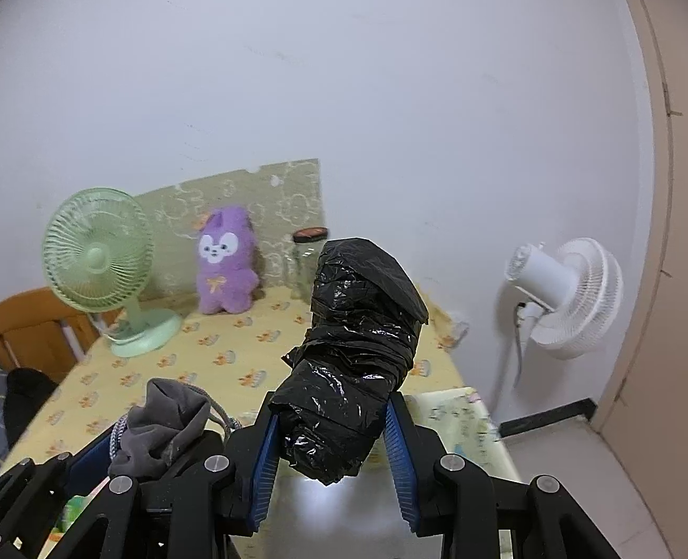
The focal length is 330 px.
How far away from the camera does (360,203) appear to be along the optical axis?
2.291ft

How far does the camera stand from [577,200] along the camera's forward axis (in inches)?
27.95

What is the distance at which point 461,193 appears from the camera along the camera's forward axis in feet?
2.29

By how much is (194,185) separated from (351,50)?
1.482ft

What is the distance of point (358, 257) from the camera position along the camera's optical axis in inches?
5.45

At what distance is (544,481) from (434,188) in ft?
2.30

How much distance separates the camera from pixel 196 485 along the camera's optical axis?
0.06 m

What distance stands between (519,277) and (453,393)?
18.14 inches

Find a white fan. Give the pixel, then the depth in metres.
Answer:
[567,294], 0.580 metres

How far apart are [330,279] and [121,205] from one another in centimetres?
47.2

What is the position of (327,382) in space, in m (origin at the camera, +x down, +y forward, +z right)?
(0.034, 0.104, -0.005)

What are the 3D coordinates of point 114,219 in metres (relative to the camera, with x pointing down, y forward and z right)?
(-0.108, 0.424, -0.366)

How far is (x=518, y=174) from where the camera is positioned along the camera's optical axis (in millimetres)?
684

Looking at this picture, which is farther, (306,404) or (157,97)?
(157,97)

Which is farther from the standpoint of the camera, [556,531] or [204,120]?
[204,120]

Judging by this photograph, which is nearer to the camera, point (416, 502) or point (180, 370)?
point (416, 502)

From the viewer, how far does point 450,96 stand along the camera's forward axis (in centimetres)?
61.4

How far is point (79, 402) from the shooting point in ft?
1.26
